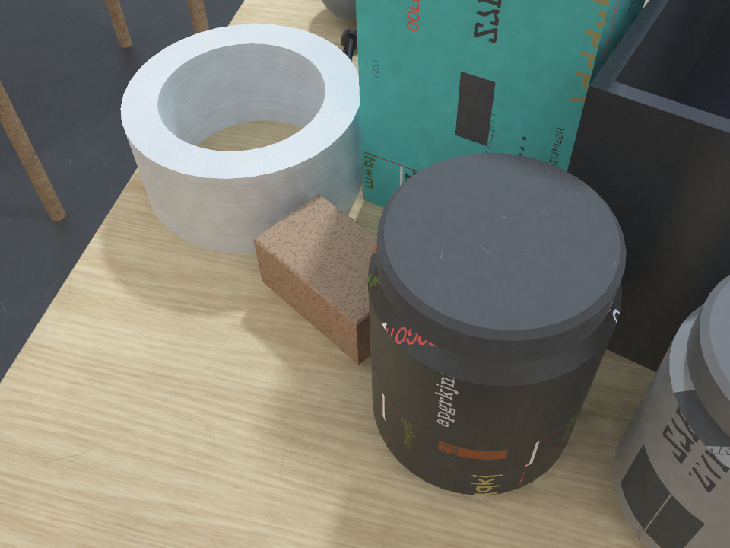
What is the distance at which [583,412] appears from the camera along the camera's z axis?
0.968ft

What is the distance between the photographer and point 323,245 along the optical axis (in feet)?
1.022

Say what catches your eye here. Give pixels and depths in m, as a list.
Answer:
- box [322, 272]: 0.303 m
- jar [489, 317]: 0.199 m

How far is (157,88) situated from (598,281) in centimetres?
23.1

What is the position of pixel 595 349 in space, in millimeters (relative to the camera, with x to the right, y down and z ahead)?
(65, 21, 215)

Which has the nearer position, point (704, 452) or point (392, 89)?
point (704, 452)

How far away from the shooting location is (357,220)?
36.0 centimetres

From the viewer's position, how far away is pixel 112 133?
157.1 centimetres

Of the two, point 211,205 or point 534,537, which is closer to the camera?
point 534,537

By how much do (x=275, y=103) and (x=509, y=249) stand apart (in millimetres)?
218

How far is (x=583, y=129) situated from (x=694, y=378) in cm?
8.5

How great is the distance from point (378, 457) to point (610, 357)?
0.104 m

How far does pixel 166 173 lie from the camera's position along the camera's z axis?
1.049 feet

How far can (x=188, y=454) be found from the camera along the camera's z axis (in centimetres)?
28.9

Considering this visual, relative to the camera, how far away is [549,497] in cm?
27.5

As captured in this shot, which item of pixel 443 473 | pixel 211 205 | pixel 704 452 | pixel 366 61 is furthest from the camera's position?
pixel 211 205

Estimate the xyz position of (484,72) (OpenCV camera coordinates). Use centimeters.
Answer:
(4.4, -7.3, 27.7)

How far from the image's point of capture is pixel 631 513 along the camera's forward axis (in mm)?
257
